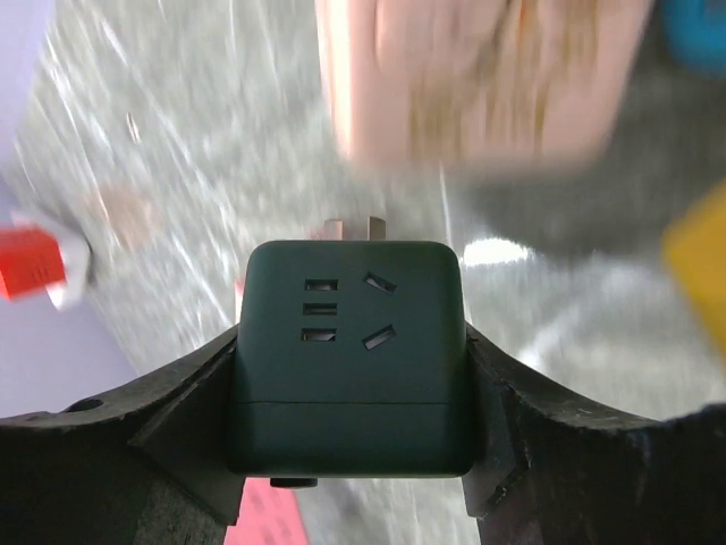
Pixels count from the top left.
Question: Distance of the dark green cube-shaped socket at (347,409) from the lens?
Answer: 9.9cm

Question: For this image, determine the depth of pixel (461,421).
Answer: 9.9cm

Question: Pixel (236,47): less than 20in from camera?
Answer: yes

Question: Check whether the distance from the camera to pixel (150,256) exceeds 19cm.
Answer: yes

